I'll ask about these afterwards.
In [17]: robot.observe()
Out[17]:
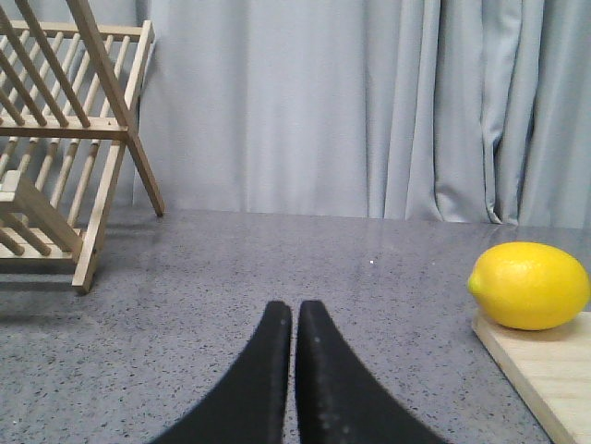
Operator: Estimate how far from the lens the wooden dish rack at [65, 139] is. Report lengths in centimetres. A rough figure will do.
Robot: 50 cm
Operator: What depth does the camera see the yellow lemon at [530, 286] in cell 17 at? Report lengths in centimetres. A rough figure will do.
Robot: 32 cm
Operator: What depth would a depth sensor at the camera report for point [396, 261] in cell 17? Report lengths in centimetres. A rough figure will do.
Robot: 53 cm
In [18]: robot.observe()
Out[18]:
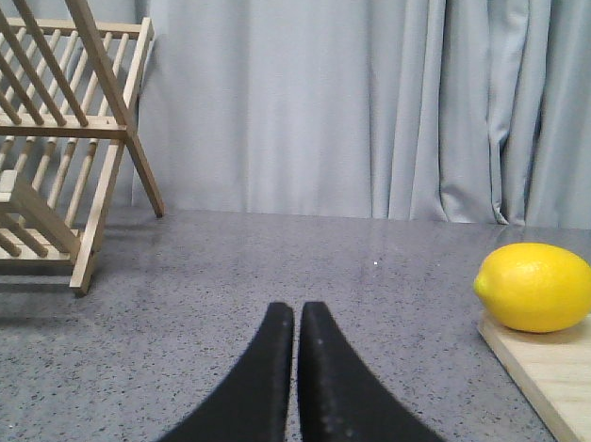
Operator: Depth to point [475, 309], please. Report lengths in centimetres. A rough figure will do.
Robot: 43 cm
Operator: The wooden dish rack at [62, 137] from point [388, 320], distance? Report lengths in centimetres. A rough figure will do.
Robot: 38 cm
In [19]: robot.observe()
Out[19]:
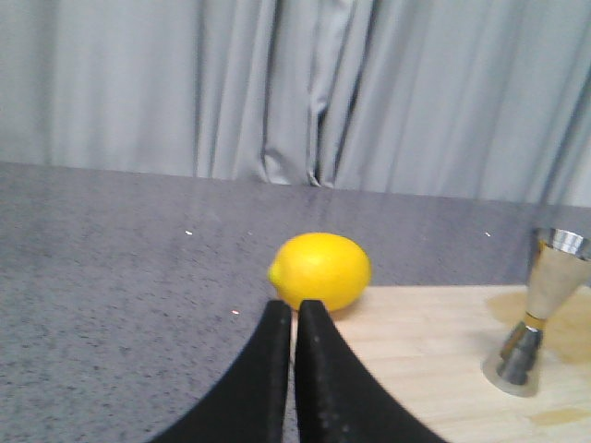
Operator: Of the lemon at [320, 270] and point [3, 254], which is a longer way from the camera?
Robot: point [3, 254]
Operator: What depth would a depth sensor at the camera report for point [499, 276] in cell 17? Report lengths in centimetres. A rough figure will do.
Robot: 33 cm
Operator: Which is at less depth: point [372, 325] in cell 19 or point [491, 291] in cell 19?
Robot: point [372, 325] in cell 19
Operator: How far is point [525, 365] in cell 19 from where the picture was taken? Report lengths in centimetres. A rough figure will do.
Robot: 32 cm
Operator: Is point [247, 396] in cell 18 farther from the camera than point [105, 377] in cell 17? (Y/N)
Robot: N
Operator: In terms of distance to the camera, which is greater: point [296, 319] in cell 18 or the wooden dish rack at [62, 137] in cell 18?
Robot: the wooden dish rack at [62, 137] in cell 18
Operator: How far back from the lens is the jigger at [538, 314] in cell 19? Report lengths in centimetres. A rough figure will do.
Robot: 31 cm
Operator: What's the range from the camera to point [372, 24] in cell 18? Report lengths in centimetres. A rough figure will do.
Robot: 66 cm
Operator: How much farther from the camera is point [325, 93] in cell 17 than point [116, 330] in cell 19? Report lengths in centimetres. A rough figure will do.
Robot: 33 cm
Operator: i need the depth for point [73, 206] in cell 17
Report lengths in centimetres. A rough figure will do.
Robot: 47 cm
